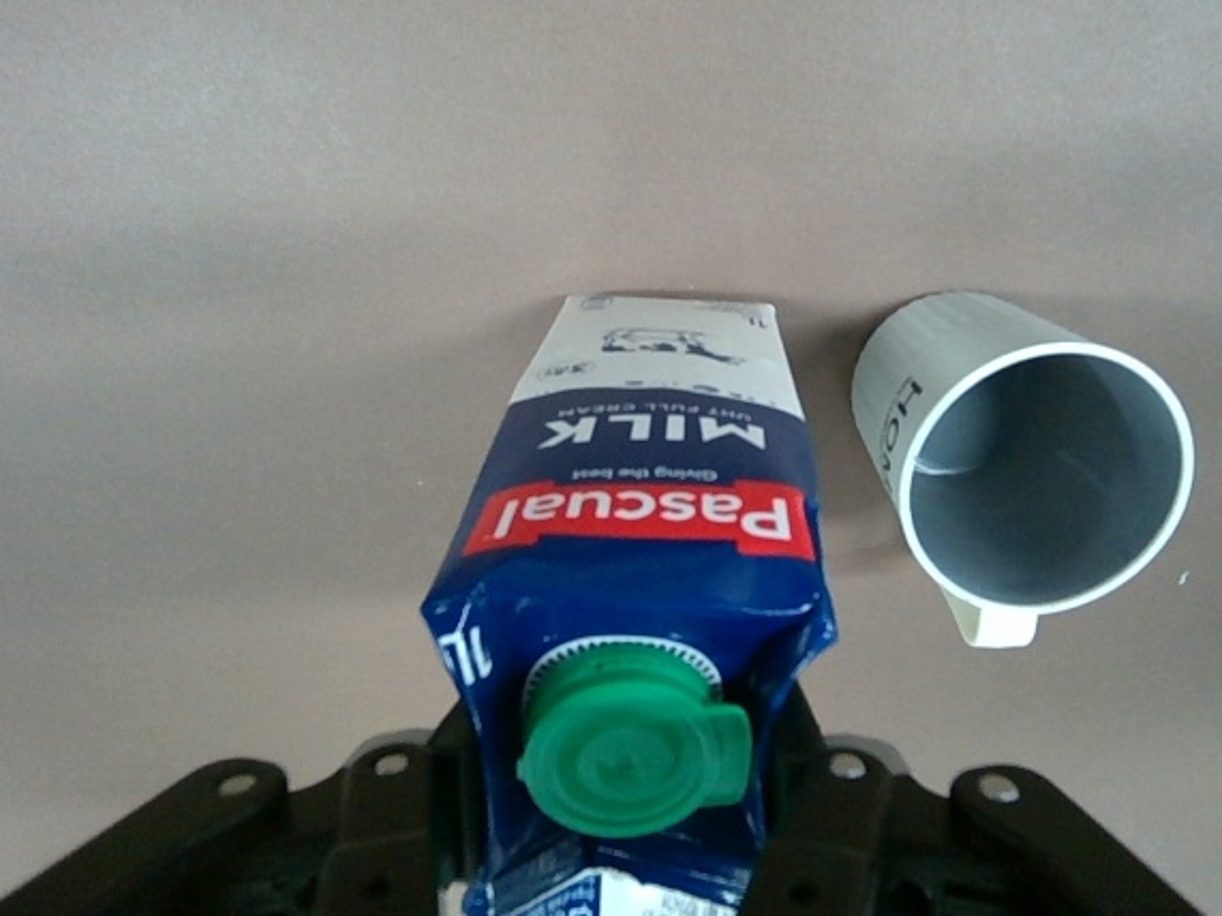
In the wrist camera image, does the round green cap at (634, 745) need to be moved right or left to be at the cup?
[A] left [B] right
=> [B]
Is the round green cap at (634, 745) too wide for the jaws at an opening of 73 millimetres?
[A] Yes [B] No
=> [B]
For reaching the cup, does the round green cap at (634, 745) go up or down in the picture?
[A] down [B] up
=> [B]
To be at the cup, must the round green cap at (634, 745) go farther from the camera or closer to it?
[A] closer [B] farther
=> [B]
